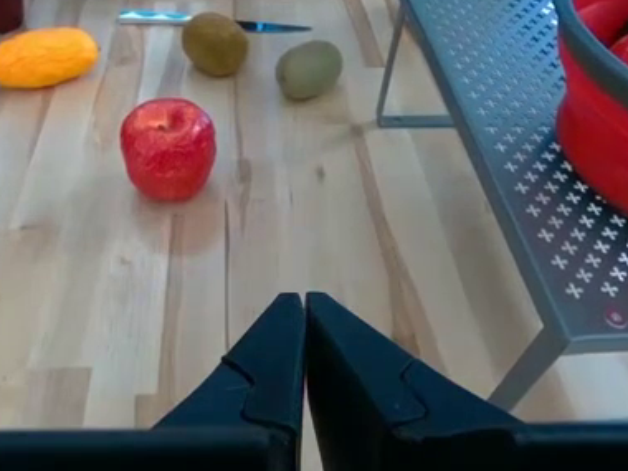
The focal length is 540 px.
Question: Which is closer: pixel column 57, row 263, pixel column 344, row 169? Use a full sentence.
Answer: Depth-wise, of pixel column 57, row 263 and pixel column 344, row 169, the nearer is pixel column 57, row 263.

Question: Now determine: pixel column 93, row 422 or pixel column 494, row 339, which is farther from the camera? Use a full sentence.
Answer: Checking pixel column 93, row 422 against pixel column 494, row 339, the farther from the camera turns out to be pixel column 494, row 339.

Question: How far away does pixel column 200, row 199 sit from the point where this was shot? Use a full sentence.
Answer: The camera is separated from pixel column 200, row 199 by 0.444 meters.

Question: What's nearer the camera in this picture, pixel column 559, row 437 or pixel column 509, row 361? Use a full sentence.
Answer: Of pixel column 509, row 361 and pixel column 559, row 437, the one nearer the lens is pixel column 559, row 437.

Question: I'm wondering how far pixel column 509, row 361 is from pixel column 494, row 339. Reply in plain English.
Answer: Straight-line distance, pixel column 494, row 339 to pixel column 509, row 361: 0.017 meters.

